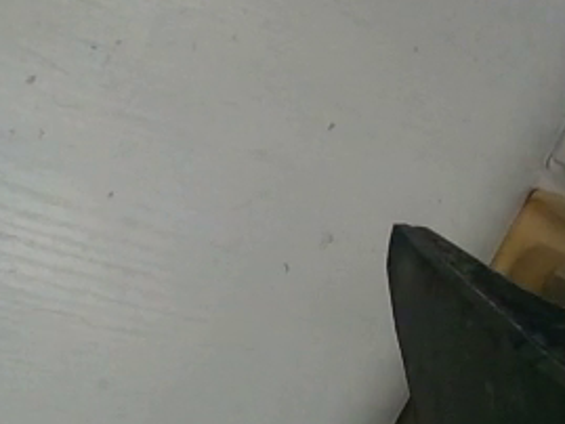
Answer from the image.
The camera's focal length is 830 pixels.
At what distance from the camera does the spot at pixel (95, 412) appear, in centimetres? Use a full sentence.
Measured from the camera, the spot at pixel (95, 412) is 28.7 centimetres away.
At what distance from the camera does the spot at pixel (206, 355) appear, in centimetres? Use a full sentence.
Measured from the camera, the spot at pixel (206, 355) is 30.7 centimetres away.
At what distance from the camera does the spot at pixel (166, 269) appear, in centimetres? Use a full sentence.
Measured from the camera, the spot at pixel (166, 269) is 28.5 centimetres away.
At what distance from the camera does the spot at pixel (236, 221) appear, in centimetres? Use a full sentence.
Measured from the camera, the spot at pixel (236, 221) is 29.5 centimetres away.
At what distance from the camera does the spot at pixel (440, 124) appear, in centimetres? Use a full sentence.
Measured from the camera, the spot at pixel (440, 124) is 33.6 centimetres away.
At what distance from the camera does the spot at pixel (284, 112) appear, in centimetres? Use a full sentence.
Measured from the camera, the spot at pixel (284, 112) is 29.2 centimetres away.
